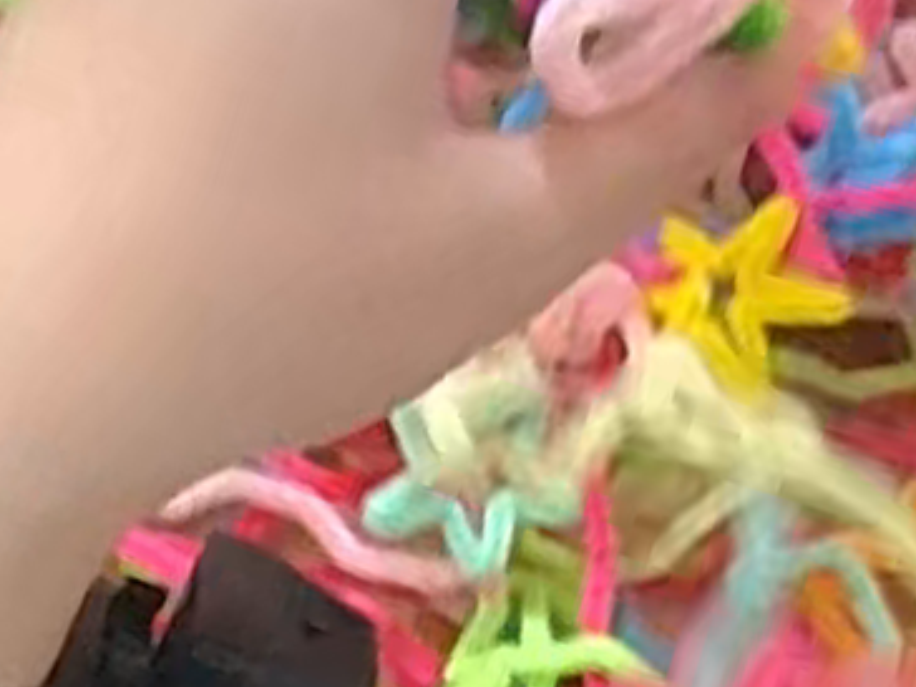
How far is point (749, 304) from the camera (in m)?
0.418
